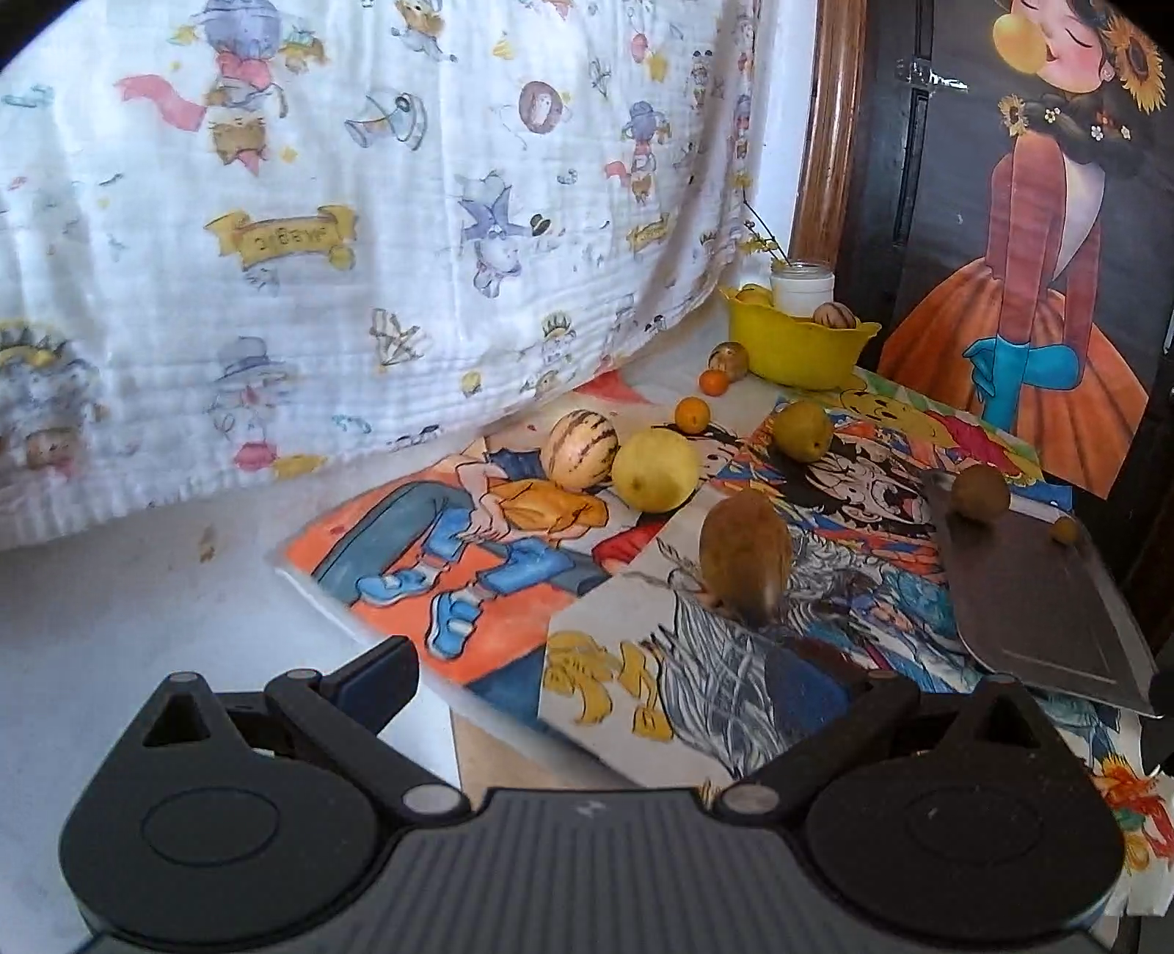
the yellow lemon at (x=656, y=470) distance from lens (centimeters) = 34
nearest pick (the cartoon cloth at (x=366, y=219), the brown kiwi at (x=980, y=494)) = cartoon cloth
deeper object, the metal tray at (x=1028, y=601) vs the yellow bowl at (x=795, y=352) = yellow bowl
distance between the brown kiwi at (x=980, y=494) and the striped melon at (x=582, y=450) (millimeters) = 348
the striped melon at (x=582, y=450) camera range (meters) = 0.35
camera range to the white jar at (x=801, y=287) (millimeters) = 574
